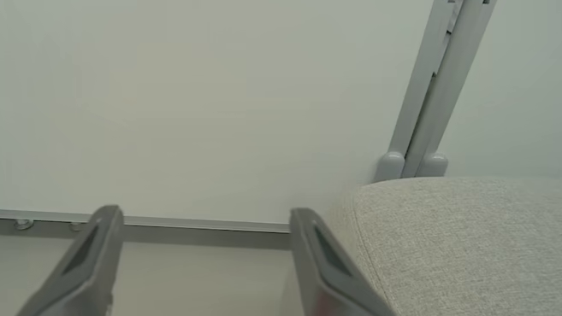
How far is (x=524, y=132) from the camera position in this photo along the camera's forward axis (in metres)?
0.728

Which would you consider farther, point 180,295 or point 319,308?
point 180,295

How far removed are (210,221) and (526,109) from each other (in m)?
0.519

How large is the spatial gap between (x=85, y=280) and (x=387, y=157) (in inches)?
26.35

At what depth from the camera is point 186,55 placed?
59.9 cm

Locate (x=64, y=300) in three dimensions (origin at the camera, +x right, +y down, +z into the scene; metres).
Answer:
(-0.039, 0.026, 0.070)

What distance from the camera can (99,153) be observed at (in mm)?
652

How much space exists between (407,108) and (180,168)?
363mm

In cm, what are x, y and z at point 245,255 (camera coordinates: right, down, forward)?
(-6.5, 18.5, 78.3)

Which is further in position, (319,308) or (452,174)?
(452,174)

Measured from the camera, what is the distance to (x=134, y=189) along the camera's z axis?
2.274 feet

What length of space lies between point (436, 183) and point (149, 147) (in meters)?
0.425

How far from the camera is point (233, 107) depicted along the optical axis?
64.7cm

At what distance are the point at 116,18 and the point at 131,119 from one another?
0.499 ft

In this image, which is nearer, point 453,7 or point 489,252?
point 489,252

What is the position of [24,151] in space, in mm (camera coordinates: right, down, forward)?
(-423, -13, 630)

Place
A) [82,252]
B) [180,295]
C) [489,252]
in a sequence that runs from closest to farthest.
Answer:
[82,252] → [489,252] → [180,295]

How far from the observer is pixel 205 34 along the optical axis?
0.589 metres

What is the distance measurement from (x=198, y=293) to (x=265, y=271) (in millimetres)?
134

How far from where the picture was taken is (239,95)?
0.639m

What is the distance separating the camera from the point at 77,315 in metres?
0.071

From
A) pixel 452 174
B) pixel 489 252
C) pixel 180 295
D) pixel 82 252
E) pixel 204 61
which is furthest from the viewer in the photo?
pixel 452 174

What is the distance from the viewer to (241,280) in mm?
727
